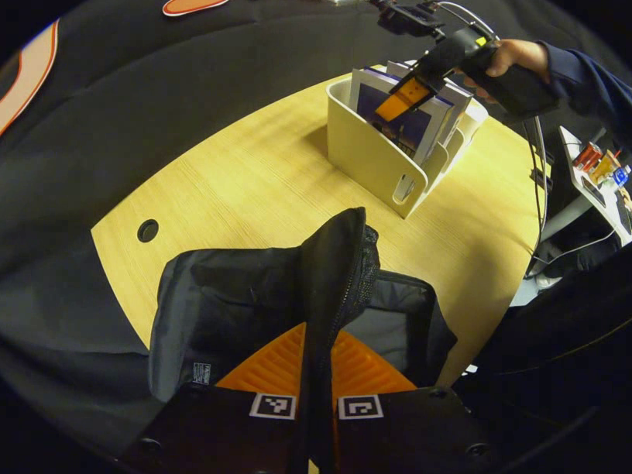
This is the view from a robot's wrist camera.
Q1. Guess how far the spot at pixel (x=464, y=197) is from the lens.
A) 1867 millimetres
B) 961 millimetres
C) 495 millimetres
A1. C

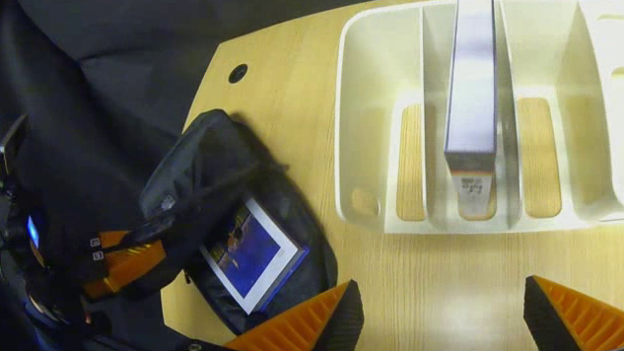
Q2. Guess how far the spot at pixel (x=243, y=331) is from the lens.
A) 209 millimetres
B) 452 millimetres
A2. B

